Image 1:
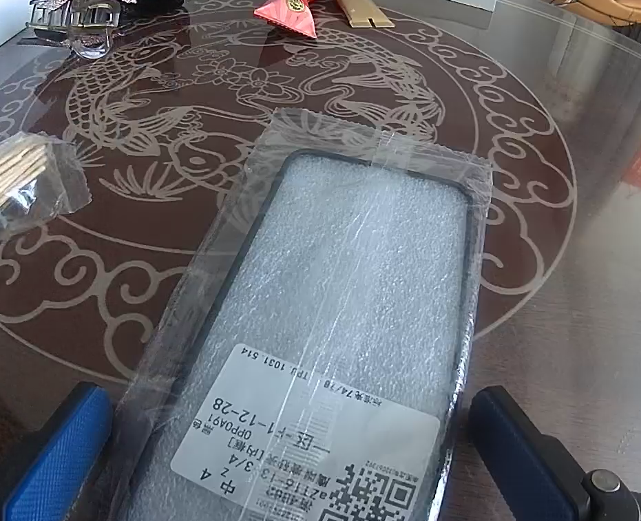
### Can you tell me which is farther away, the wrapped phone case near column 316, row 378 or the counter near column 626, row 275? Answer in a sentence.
In this photo, of the wrapped phone case near column 316, row 378 and the counter near column 626, row 275, the more distant one is the counter.

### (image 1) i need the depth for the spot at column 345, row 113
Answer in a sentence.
The spot at column 345, row 113 lies at roughly 20.4 cm from the camera.

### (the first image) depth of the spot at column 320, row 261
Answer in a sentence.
The camera sees the spot at column 320, row 261 at a depth of 13.3 cm.

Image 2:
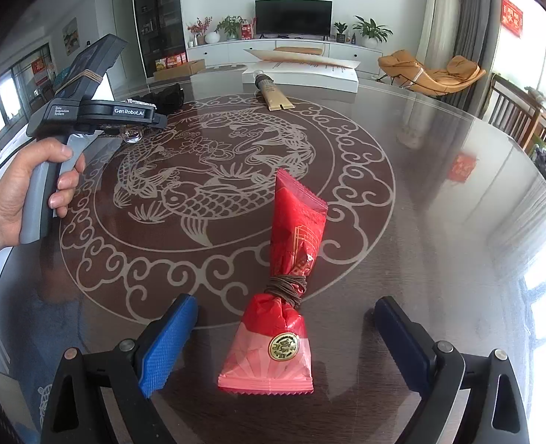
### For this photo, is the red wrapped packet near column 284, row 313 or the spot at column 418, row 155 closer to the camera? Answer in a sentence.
The red wrapped packet near column 284, row 313 and the spot at column 418, row 155 differ in depth, and the closer of them is the red wrapped packet near column 284, row 313.

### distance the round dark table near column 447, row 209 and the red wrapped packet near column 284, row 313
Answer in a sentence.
From the round dark table near column 447, row 209 to the red wrapped packet near column 284, row 313 it is 17.4 cm.

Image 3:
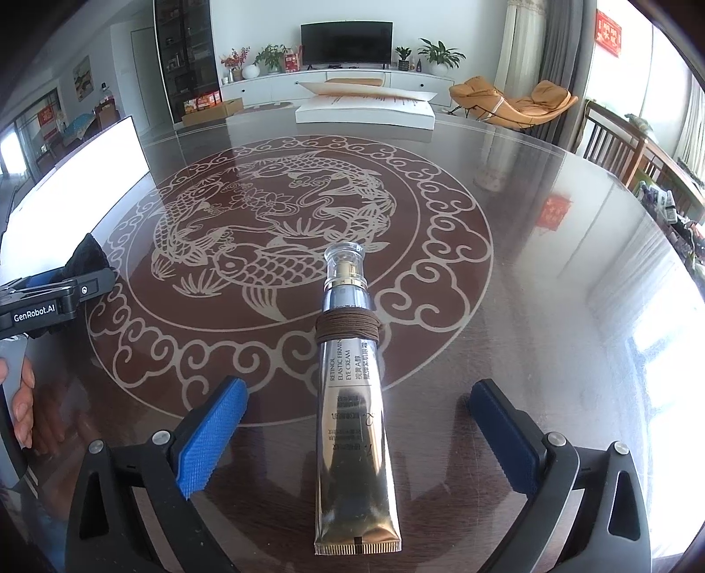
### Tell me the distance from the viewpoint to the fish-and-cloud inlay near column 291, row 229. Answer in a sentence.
Looking through the camera, the fish-and-cloud inlay near column 291, row 229 is about 18.4 cm away.

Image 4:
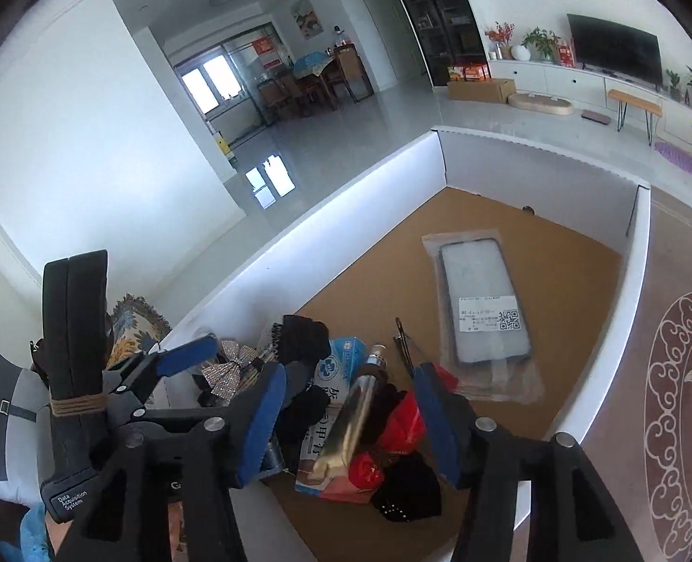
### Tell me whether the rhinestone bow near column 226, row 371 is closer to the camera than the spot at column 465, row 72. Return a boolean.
True

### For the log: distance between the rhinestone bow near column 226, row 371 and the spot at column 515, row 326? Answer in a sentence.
The distance of the rhinestone bow near column 226, row 371 from the spot at column 515, row 326 is about 26.4 cm.

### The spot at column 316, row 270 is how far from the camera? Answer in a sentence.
In this image, the depth of the spot at column 316, row 270 is roughly 32.5 cm.

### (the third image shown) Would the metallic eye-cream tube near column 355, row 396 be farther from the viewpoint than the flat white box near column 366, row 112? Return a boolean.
False

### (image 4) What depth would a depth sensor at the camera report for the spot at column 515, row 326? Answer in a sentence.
The distance between the lens and the spot at column 515, row 326 is 23.6 cm.

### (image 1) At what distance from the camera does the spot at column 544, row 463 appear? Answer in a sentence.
The spot at column 544, row 463 is at a depth of 7.4 cm.

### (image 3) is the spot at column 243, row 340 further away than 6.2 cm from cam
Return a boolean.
True

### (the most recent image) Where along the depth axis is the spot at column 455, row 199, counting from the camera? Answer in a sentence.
Looking through the camera, the spot at column 455, row 199 is about 39.9 cm away.

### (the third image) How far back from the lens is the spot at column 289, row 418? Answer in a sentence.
Looking through the camera, the spot at column 289, row 418 is about 11.0 cm away.

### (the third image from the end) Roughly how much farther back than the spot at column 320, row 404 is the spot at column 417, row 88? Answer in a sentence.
The range offset of the spot at column 417, row 88 beyond the spot at column 320, row 404 is 127.7 cm.

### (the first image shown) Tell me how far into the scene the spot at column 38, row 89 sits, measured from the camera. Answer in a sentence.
The distance between the lens and the spot at column 38, row 89 is 22.0 cm.

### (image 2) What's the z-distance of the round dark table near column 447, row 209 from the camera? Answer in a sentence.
The round dark table near column 447, row 209 lies at roughly 16.1 cm from the camera.

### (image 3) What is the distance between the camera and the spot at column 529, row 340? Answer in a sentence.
The camera's distance to the spot at column 529, row 340 comes out to 13.2 cm.

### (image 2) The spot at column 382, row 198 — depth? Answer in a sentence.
The image puts the spot at column 382, row 198 at a depth of 16.8 cm.

